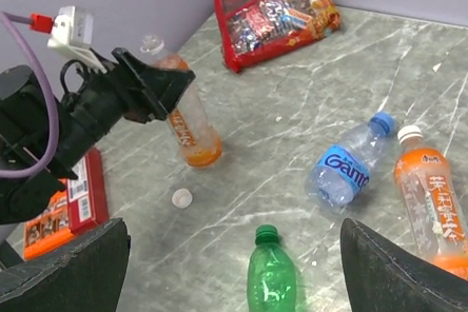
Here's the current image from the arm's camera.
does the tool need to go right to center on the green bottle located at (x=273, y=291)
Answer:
yep
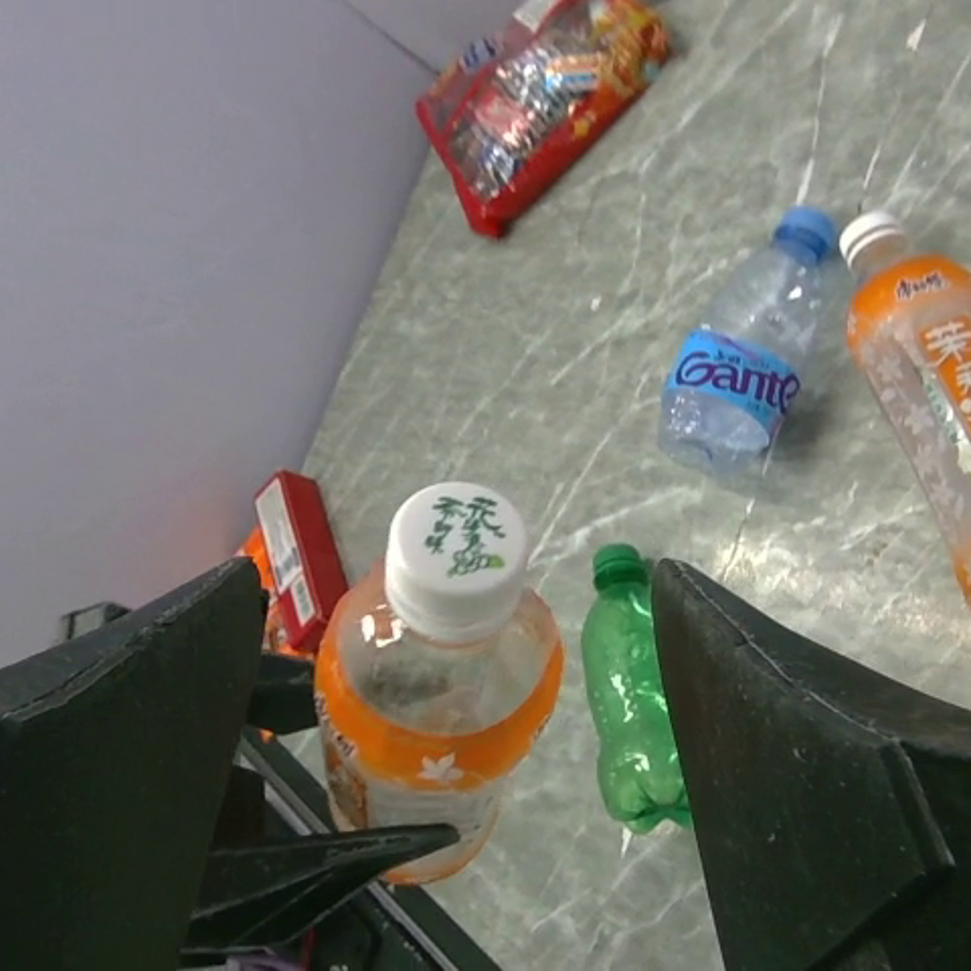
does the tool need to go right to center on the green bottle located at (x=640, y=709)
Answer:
yep
